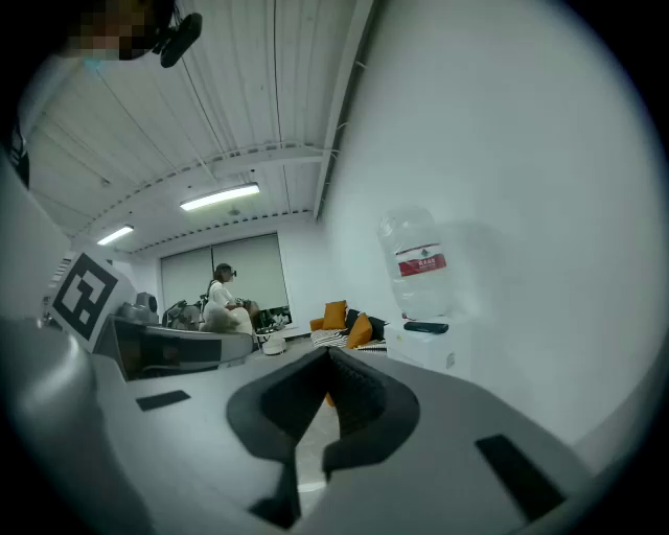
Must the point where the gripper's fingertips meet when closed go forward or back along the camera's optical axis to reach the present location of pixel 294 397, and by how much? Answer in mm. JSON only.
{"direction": "back", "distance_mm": 36}

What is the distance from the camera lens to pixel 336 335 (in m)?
2.063

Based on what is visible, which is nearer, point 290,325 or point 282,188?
point 282,188

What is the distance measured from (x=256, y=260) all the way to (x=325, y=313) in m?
2.130

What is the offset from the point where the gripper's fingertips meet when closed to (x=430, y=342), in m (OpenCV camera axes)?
(0.345, 0.191, 0.354)

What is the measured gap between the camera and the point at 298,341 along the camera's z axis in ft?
10.319

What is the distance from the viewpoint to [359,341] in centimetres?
125.5

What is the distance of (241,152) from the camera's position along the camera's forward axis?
1.566 meters

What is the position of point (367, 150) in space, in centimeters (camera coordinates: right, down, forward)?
(31.8, -104.3, 116.7)

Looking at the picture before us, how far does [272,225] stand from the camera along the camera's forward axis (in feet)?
11.577

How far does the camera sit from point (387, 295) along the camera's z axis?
1321 mm

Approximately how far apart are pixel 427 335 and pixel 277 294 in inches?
133.66

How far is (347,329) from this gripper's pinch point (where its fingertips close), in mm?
2319

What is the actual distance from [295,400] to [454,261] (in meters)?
0.818

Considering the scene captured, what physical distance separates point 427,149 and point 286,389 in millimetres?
1005

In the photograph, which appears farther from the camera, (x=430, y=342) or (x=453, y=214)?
(x=453, y=214)

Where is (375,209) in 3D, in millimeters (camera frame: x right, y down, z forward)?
(382, -521, 1269)

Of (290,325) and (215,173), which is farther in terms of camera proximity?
(290,325)

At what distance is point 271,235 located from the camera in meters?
3.640

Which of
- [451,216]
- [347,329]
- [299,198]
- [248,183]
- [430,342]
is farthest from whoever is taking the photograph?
[299,198]

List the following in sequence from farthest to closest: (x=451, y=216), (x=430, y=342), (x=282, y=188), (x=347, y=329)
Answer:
(x=282, y=188)
(x=347, y=329)
(x=451, y=216)
(x=430, y=342)

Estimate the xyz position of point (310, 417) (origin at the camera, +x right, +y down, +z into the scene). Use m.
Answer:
(-0.013, 0.095, 0.080)

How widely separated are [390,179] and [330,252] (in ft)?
7.479

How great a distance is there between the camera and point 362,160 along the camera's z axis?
4.225 feet

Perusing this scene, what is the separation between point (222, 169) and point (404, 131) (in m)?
2.069

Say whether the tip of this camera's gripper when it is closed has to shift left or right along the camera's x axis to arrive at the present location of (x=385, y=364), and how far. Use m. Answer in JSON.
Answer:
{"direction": "right", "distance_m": 0.039}

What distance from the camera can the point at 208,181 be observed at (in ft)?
5.948
